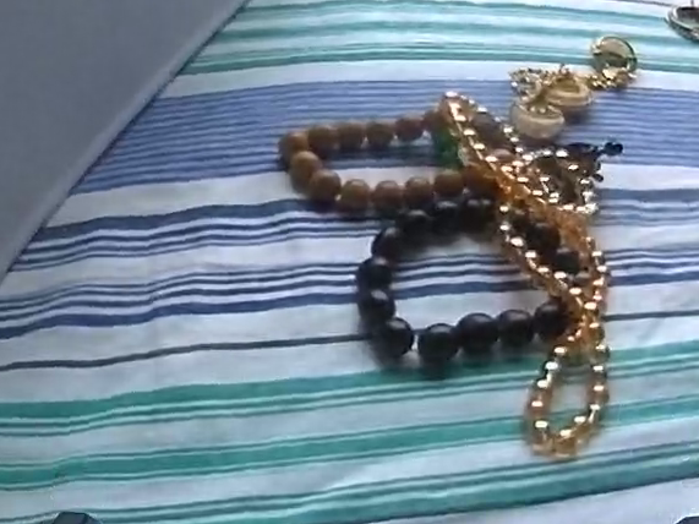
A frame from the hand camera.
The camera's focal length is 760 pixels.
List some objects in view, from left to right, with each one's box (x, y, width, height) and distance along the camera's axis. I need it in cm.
- brown wooden bead bracelet: [278, 110, 217, 108]; 27.2 cm
- black bead bracelet: [356, 196, 222, 175]; 23.8 cm
- gold bead necklace: [438, 92, 172, 367]; 28.0 cm

